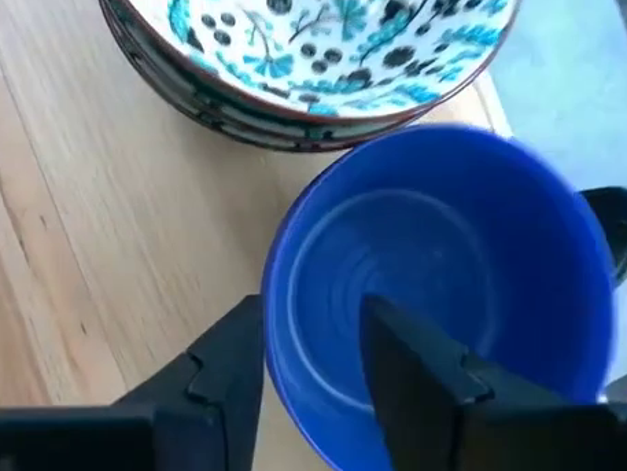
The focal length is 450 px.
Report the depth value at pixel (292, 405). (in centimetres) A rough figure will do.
approximately 15 cm
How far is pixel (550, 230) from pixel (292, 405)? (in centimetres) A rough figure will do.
approximately 11 cm
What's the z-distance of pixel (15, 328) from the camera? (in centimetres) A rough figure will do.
approximately 20 cm
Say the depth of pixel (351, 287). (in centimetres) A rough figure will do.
approximately 19 cm
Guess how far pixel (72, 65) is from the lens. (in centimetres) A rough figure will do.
approximately 17 cm
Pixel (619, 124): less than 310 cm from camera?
yes
